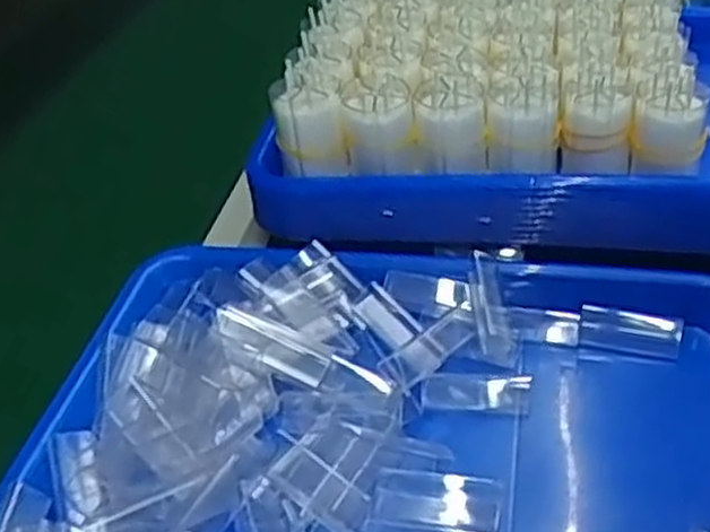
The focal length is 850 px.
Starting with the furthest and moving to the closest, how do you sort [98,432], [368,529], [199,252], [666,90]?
[199,252]
[666,90]
[98,432]
[368,529]

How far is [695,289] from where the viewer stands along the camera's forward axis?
1.445ft

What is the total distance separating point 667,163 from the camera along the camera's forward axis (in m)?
0.448

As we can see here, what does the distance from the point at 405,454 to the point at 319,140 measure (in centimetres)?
19.2

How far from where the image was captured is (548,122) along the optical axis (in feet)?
1.495

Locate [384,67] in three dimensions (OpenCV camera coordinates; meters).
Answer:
(0.018, -0.117, 0.501)

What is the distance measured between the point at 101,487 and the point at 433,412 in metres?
0.146

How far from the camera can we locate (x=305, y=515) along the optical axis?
1.188 feet

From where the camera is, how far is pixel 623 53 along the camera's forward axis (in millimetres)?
495

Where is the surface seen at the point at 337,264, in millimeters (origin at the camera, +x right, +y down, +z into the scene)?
(-8, -1, 471)

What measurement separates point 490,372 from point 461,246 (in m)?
0.088

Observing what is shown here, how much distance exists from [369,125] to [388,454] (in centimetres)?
18.7

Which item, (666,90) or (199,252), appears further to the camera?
(199,252)

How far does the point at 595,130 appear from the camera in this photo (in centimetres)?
45.1

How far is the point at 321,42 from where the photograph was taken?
1.748 feet

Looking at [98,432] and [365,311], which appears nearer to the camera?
[98,432]

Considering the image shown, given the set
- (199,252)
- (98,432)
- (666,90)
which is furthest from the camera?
(199,252)

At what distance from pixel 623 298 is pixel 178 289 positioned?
9.51 inches

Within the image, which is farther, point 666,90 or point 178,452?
point 666,90

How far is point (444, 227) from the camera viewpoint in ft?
1.589

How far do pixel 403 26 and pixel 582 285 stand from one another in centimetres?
20.9

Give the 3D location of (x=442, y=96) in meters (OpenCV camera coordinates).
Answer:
(0.048, -0.094, 0.466)

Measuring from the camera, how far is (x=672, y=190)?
44.1 centimetres
